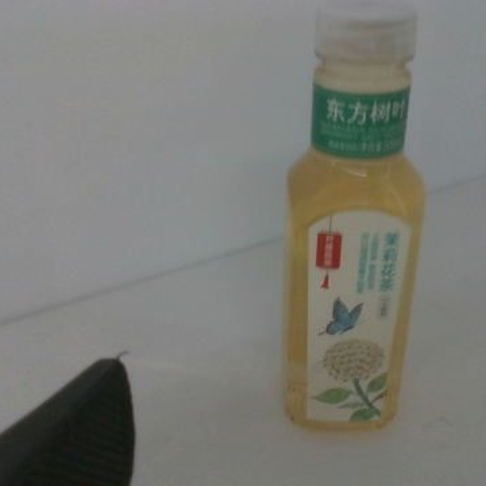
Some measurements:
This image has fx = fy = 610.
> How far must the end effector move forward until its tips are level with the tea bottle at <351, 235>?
5.5 inches
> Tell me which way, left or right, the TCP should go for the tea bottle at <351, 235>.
Right
